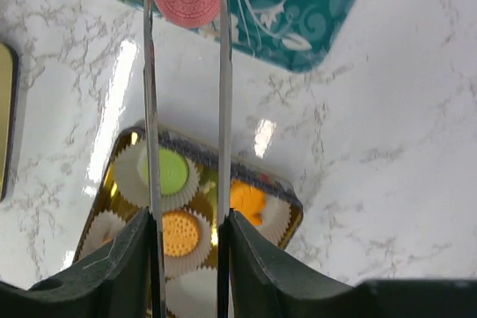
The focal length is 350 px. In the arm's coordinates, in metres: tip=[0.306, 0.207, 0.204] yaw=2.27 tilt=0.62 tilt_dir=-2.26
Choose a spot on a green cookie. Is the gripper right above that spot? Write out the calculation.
Green cookie: at (174, 169)
Going straight down, the gripper lands at: (215, 141)
Error right in the image ≈ -0.037 m
Error up in the image ≈ -0.024 m
Image right, in the arm's axes = (cos(yaw), sin(yaw)) = (cos(2.27), sin(2.27)) = (-0.644, 0.765)
Image up, in the arm's axes = (-sin(yaw), cos(yaw)) = (-0.765, -0.644)
Move = error right * image right + error up * image up = -0.037 * (-0.644, 0.765) + (-0.024) * (-0.765, -0.644) = (0.042, -0.013) m
Target = tip + move = (0.306, 0.207) + (0.042, -0.013) = (0.348, 0.194) m
Distance to move = sqrt(0.042^2 + (-0.013)^2) = 0.044 m
Lined up (within 0.02 m)? 0.044 >= 0.02, so no
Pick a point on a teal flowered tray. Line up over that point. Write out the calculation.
Teal flowered tray: at (289, 2)
Going straight down, the gripper lands at: (215, 141)
Error right in the image ≈ 0.061 m
Error up in the image ≈ 0.120 m
Image right, in the arm's axes = (cos(yaw), sin(yaw)) = (cos(2.27), sin(2.27)) = (-0.644, 0.765)
Image up, in the arm's axes = (-sin(yaw), cos(yaw)) = (-0.765, -0.644)
Move = error right * image right + error up * image up = 0.061 * (-0.644, 0.765) + 0.120 * (-0.765, -0.644) = (-0.131, -0.031) m
Target = tip + move = (0.306, 0.207) + (-0.131, -0.031) = (0.175, 0.176) m
Distance to move = sqrt((-0.131)^2 + (-0.031)^2) = 0.135 m
Lined up before moving (within 0.02 m)? 0.135 >= 0.02, so no
